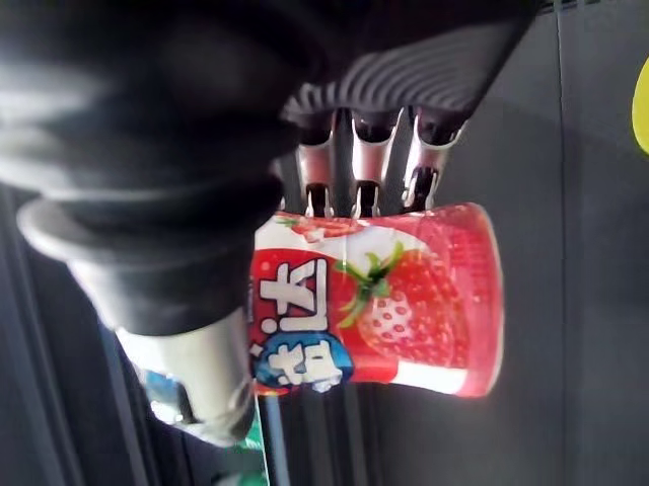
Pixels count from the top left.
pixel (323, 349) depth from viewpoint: 3.9 inches
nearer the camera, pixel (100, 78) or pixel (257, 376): pixel (100, 78)
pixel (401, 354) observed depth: 4.0 inches
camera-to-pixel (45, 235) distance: 2.0 inches
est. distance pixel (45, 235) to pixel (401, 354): 3.8 inches
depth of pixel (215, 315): 2.7 inches
